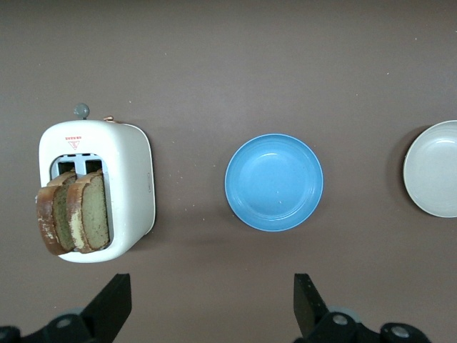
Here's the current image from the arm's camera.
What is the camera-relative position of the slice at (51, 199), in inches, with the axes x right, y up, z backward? [-9.2, -1.3, -14.1]
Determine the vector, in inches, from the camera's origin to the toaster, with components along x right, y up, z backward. [-7.2, 1.7, -16.3]
